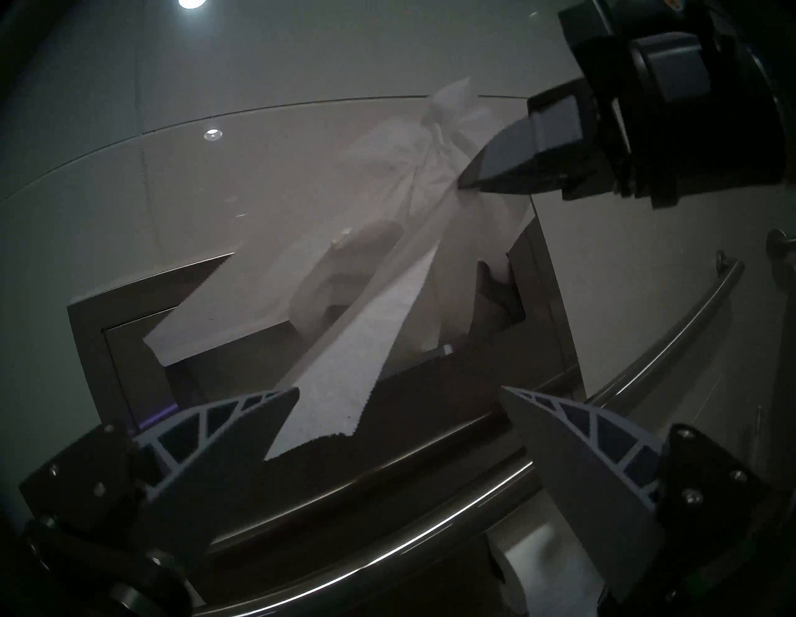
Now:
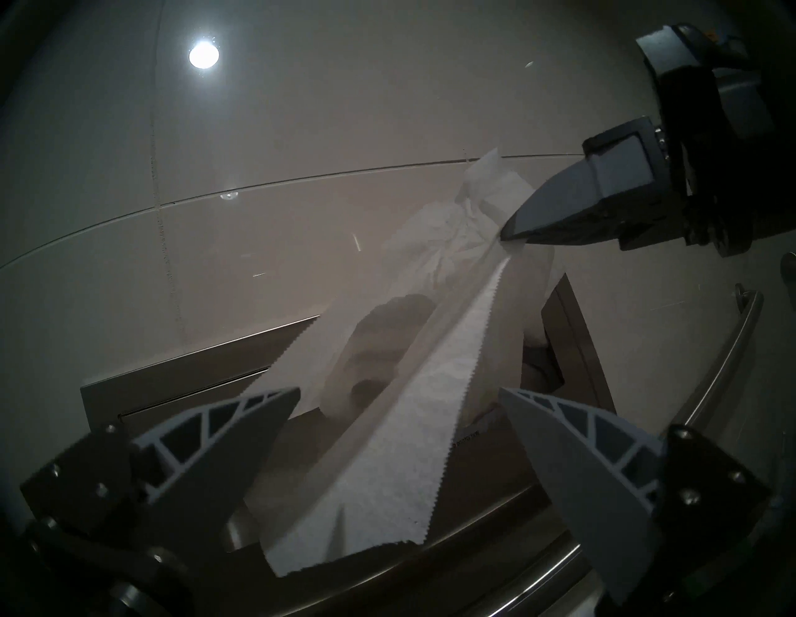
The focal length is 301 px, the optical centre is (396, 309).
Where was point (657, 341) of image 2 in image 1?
[624, 292]
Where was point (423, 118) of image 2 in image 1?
[405, 55]
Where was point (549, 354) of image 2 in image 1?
[515, 293]
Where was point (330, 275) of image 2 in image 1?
[303, 202]
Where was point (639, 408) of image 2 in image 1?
[599, 352]
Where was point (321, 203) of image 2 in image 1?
[297, 132]
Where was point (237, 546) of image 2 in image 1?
hidden
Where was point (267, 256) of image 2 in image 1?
[243, 181]
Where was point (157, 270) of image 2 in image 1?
[139, 194]
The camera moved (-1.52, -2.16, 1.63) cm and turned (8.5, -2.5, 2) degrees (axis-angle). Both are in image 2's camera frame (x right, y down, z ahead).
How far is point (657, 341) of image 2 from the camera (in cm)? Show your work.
Same point in image 1: (624, 292)
Lens distortion: too large to triangulate
Depth by eye: about 35.7 cm
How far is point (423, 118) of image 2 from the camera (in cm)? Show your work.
Same point in image 1: (405, 55)
Lens distortion: too large to triangulate
Depth by eye: about 31.3 cm
